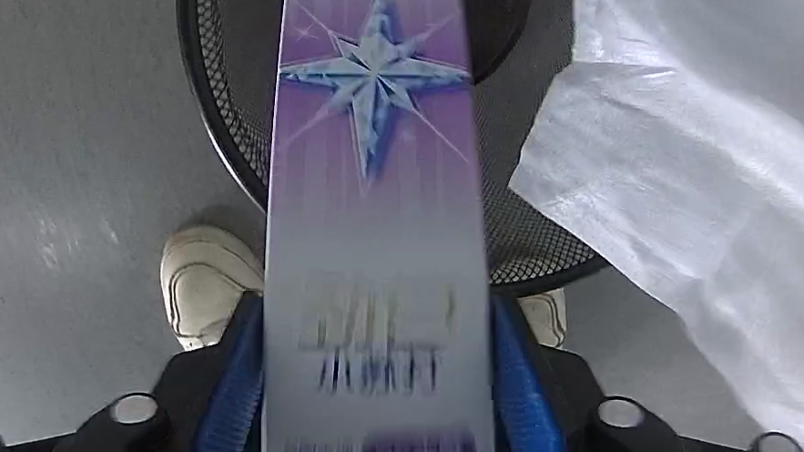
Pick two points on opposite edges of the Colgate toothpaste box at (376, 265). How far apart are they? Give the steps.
Actual span ≈ 4.4 cm
Endpoints: (267, 265), (484, 265)
Span in the image = 484 - 267 = 217 px
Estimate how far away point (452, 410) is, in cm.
10.0
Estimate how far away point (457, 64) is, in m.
0.131
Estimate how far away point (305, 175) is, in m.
0.119
